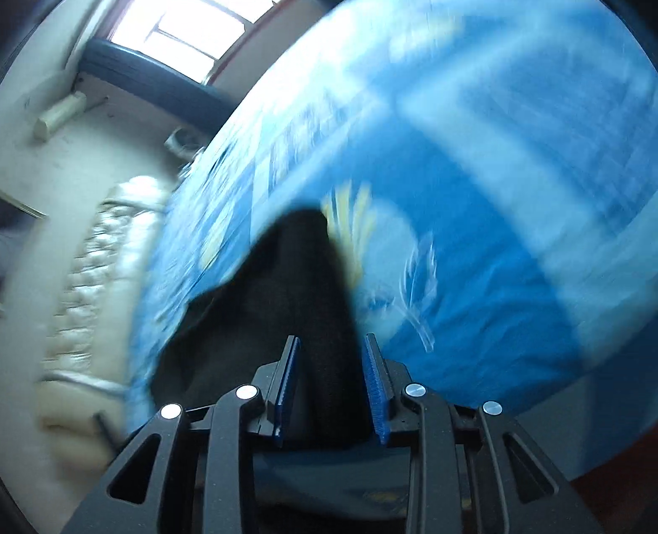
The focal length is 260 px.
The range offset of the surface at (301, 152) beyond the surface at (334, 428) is 7.5 inches.
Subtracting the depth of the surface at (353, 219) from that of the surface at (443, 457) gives -5.9 inches.
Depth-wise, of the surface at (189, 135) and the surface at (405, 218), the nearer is the surface at (405, 218).
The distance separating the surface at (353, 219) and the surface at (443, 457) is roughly 6.7 inches.
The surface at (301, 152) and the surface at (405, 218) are 8.3 inches apart.
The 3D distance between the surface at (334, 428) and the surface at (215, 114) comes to 125.8 inches.
